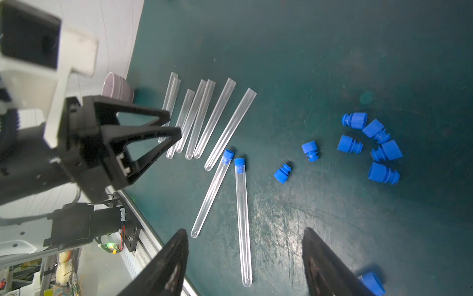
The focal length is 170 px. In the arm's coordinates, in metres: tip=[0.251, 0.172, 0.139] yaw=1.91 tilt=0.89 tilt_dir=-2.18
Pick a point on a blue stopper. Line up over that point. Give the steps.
Blue stopper: pixel (348, 145)
Spot straight below the gripper: (306, 211)
Offset right in the picture ≈ 0.051 m
Offset up in the picture ≈ 0.066 m
Picture right, in the arm's axes = (cos(yaw), sin(yaw)) = (cos(1.91), sin(1.91)) = (-0.333, 0.943)
Picture up, in the arm's axes = (-sin(yaw), cos(yaw)) = (-0.943, -0.333)
Move = offset right × picture right + offset up × picture up = 0.051 × (-0.333, 0.943) + 0.066 × (-0.943, -0.333) = (-0.079, 0.026) m
Goal = tip + move = (0.251, 0.172) + (-0.079, 0.026) = (0.172, 0.198) m
Distance to move = √((-0.079)² + 0.026²) = 0.083 m
Lined up to begin with (within 0.02 m)? 0.083 ≥ 0.02, so no
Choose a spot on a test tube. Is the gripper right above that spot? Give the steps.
Test tube: pixel (227, 156)
Spot straight below the gripper: (306, 211)
Offset right in the picture ≈ -0.115 m
Offset up in the picture ≈ 0.068 m
Picture right, in the arm's axes = (cos(yaw), sin(yaw)) = (cos(1.91), sin(1.91)) = (-0.333, 0.943)
Picture up, in the arm's axes = (-sin(yaw), cos(yaw)) = (-0.943, -0.333)
Move = offset right × picture right + offset up × picture up = -0.115 × (-0.333, 0.943) + 0.068 × (-0.943, -0.333) = (-0.026, -0.131) m
Goal = tip + move = (0.251, 0.172) + (-0.026, -0.131) = (0.225, 0.041) m
Distance to move = √((-0.026)² + (-0.131)²) = 0.134 m
Lined up (within 0.02 m)? 0.134 ≥ 0.02, so no
